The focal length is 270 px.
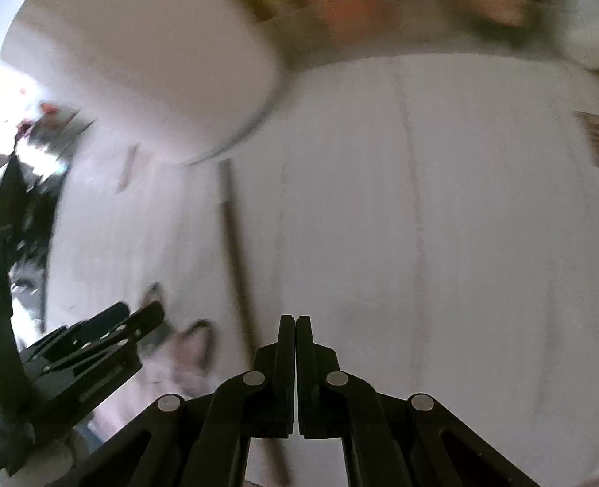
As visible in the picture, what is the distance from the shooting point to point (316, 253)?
0.14 metres

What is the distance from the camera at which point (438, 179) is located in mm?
119

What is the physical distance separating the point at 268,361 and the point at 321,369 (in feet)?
0.06

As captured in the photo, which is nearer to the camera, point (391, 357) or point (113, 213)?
point (391, 357)

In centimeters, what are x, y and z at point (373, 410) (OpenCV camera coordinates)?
(1.9, 4.3, 5.9)

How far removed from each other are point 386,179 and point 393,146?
0.065ft

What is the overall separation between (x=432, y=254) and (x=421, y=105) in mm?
86

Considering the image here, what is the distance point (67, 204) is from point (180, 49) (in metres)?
0.40

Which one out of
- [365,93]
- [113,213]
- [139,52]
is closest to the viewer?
[139,52]

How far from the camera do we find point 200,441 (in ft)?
0.15

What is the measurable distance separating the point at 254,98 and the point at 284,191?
0.08 m

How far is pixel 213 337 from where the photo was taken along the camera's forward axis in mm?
152

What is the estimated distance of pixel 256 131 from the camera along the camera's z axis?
0.17 metres

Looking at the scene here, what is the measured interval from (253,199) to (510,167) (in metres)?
0.15

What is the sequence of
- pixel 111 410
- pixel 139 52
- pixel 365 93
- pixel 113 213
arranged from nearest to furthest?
pixel 139 52, pixel 365 93, pixel 111 410, pixel 113 213

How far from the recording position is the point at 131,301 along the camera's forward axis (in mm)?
195

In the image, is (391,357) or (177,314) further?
(177,314)

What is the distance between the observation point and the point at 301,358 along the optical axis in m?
0.09

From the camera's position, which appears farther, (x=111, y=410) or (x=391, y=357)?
(x=111, y=410)

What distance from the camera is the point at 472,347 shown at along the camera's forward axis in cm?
9.7

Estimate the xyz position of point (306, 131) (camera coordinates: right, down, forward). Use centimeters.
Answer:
(0.4, -6.8, 15.7)

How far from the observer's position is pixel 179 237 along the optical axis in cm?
18.3

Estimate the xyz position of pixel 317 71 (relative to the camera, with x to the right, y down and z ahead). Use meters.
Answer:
(0.013, -0.121, 0.165)
